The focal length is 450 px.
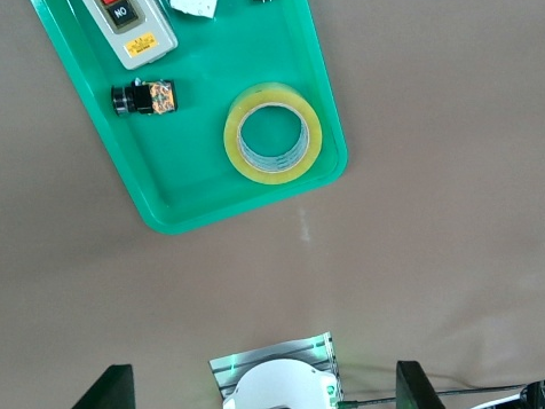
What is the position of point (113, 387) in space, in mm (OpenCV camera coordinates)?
(-48, 56, 137)

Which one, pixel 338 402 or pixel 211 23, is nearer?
pixel 211 23

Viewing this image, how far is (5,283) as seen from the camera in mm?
593

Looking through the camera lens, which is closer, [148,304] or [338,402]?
[148,304]

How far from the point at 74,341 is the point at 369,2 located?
59.2cm

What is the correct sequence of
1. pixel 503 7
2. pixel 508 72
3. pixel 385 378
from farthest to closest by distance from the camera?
pixel 385 378 > pixel 508 72 > pixel 503 7

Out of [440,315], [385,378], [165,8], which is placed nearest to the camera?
[165,8]

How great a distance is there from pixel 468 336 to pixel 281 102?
0.507 meters

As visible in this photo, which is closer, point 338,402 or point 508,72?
point 508,72

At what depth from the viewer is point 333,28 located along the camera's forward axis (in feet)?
1.647

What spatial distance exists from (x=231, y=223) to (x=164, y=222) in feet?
0.290

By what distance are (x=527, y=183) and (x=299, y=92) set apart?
0.353 metres

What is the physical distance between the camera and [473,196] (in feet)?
1.989

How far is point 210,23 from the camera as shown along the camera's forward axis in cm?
48.6

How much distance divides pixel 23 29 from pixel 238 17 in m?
0.225

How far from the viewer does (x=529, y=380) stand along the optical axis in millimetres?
771

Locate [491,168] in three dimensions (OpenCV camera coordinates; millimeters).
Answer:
(301, -49, 592)

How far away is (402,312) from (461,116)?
308 mm

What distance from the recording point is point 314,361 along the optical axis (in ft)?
2.298

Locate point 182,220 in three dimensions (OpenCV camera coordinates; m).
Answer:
(-0.110, 0.020, 0.555)

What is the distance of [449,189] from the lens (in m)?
0.599

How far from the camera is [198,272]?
2.014 ft

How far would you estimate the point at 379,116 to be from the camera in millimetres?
549
